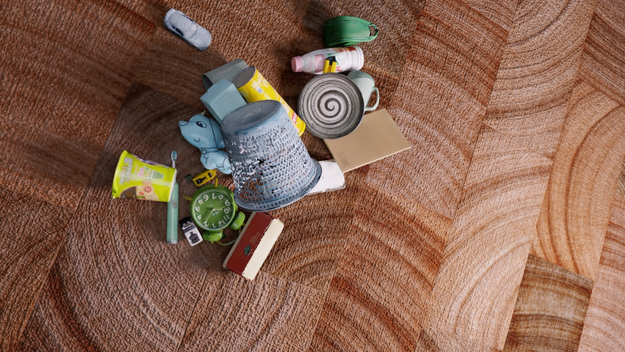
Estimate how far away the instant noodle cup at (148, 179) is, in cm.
101.8
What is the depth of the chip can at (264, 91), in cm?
111.6
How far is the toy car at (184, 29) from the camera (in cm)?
110.5
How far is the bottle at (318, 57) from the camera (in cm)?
122.1
